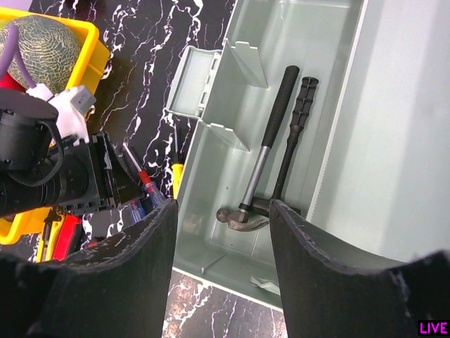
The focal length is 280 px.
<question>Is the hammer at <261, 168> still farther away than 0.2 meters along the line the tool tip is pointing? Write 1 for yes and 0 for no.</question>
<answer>0</answer>
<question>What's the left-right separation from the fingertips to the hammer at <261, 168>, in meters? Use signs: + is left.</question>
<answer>-0.048</answer>
